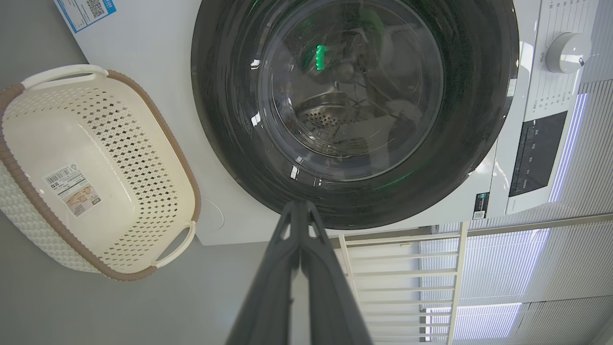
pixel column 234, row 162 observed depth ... 39.6cm
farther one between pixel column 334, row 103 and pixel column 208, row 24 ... pixel column 334, row 103
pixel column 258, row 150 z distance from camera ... 39.0cm
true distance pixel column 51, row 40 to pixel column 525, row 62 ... 69.9cm
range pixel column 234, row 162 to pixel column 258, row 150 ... 4.7cm
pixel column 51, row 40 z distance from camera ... 35.0cm
